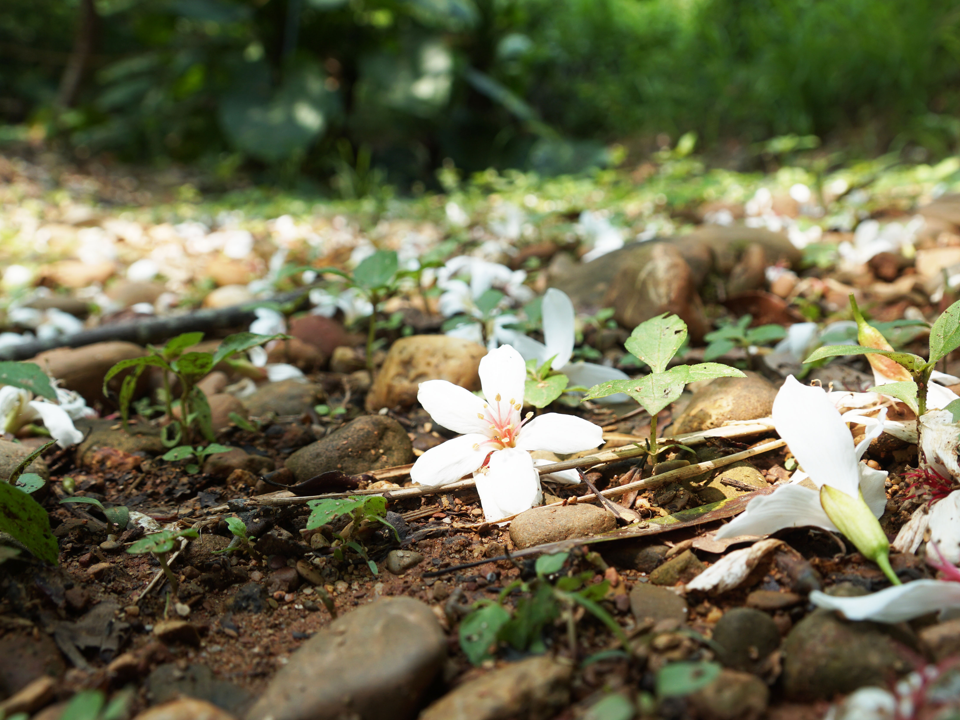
Next: overall length of the brown rock at pixel (355,449). Reply in plain English. Estimated 1.9 inches.
Estimate depth: the small green seedling at pixel (185,380). Reply in plain English. About 10.5 inches from the camera.
